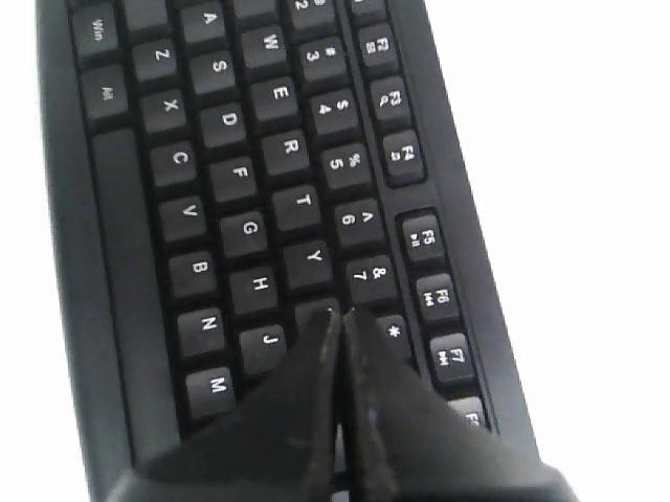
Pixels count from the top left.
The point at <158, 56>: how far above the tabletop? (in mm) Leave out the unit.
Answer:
19
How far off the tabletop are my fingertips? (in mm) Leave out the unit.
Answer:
62
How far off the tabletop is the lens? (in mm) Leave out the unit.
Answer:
185
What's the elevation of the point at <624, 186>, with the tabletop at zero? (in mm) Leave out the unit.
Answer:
0
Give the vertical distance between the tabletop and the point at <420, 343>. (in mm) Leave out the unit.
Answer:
21
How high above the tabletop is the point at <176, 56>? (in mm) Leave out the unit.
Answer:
19
